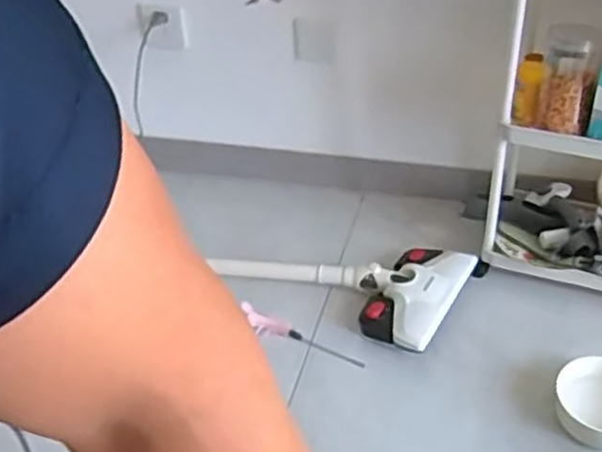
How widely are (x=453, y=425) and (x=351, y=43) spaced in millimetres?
801

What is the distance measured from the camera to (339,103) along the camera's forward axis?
1.61 m

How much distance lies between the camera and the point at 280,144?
167.6 cm

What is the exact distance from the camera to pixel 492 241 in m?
1.39

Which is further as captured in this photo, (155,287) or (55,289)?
(155,287)

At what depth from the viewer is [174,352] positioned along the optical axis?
255 mm

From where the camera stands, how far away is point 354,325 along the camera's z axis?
1305 mm

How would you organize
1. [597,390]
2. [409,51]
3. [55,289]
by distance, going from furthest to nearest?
[409,51]
[597,390]
[55,289]

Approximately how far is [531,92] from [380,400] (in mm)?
569

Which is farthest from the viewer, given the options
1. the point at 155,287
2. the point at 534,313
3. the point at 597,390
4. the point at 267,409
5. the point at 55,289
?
the point at 534,313

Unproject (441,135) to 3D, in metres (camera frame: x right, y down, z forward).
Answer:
(0.302, -0.193, 1.573)

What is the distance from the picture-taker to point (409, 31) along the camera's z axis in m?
1.47

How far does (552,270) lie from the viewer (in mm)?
1320

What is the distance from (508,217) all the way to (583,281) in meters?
0.20

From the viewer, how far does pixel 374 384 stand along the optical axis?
121.8 cm

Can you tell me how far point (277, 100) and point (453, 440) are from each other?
2.806 feet

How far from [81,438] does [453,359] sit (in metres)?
1.02

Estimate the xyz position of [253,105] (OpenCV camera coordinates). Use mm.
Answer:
(-100, -263, 1670)

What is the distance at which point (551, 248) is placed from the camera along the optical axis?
52.80 inches

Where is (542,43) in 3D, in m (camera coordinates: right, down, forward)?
(0.440, -0.333, 1.317)

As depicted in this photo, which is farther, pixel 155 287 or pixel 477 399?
pixel 477 399

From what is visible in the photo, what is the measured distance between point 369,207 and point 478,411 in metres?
0.62

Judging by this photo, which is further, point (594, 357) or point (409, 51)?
point (409, 51)
